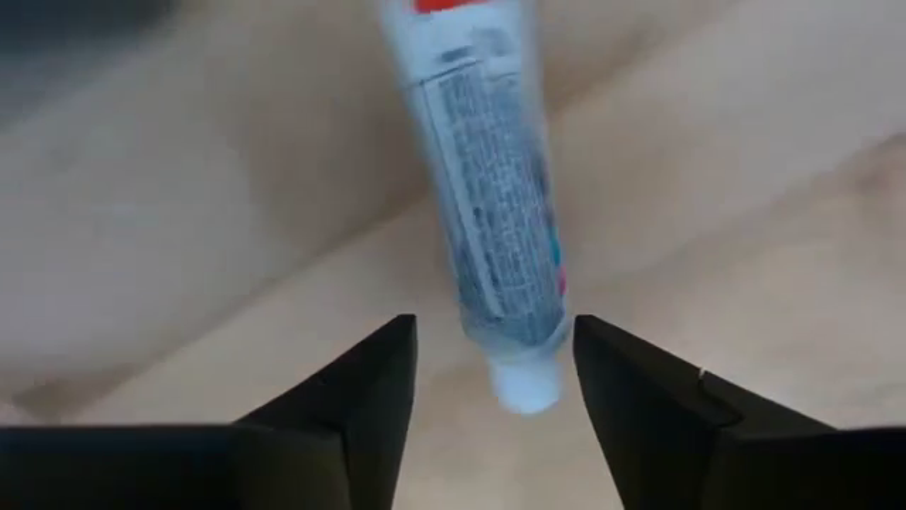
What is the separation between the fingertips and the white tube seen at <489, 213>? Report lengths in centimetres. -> 4.3
